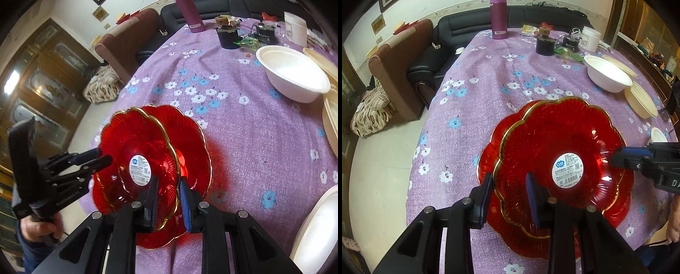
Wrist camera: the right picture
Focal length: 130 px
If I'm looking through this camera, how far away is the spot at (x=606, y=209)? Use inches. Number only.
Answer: 4.3
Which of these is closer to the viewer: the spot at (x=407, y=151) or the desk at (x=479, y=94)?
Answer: desk at (x=479, y=94)
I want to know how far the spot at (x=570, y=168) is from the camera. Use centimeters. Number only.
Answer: 14.0
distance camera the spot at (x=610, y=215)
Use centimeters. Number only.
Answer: 10.4
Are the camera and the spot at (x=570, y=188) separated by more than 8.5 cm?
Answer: yes
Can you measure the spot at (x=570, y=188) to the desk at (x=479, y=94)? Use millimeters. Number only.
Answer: 217
